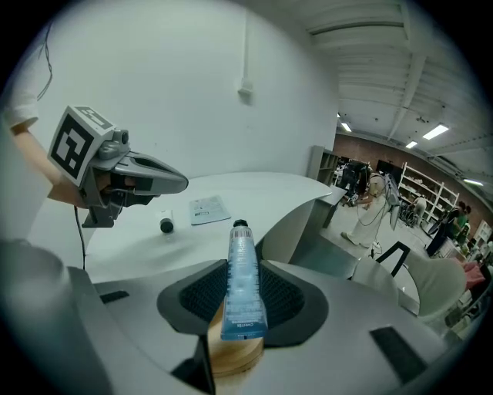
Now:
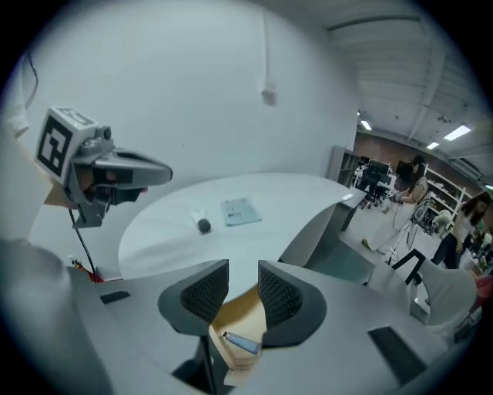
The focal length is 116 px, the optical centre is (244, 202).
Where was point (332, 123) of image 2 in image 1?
[311, 123]
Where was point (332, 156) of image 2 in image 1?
[311, 155]
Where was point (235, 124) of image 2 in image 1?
[209, 122]
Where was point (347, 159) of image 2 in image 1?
[327, 158]
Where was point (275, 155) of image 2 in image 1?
[252, 154]
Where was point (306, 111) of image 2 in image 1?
[284, 110]
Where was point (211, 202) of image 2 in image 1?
[180, 202]
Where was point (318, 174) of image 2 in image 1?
[297, 173]
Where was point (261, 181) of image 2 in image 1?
[236, 180]
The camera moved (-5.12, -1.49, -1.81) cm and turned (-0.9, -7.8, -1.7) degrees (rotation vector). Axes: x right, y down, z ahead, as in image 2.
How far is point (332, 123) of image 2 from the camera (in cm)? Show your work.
Same point in image 1: (311, 123)
Lens distortion: too large to triangulate
Depth ≈ 97.6 cm
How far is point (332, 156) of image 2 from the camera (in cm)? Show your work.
Same point in image 1: (311, 155)
Lens distortion: too large to triangulate
Depth ≈ 118.6 cm
